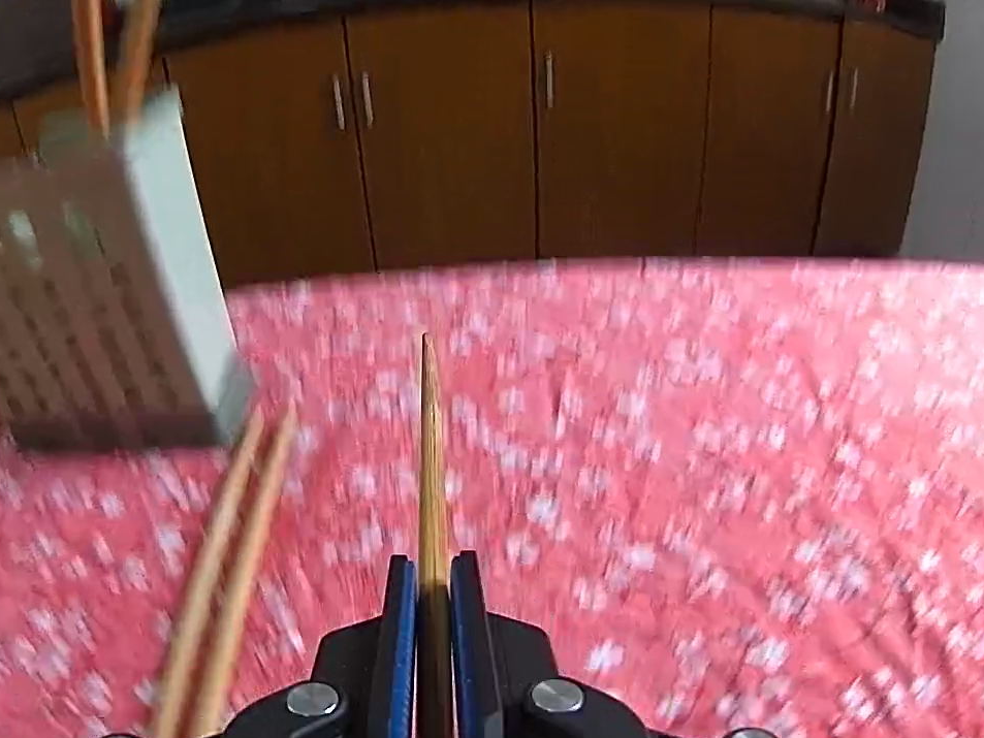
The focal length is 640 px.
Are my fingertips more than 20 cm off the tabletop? nope
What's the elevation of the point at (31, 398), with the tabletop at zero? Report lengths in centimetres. 3.3 cm
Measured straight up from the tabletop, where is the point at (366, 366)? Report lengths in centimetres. 0.0 cm
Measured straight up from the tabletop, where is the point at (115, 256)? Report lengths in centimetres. 9.7 cm
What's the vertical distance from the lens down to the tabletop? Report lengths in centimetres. 17.7 cm
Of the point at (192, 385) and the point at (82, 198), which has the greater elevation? the point at (82, 198)
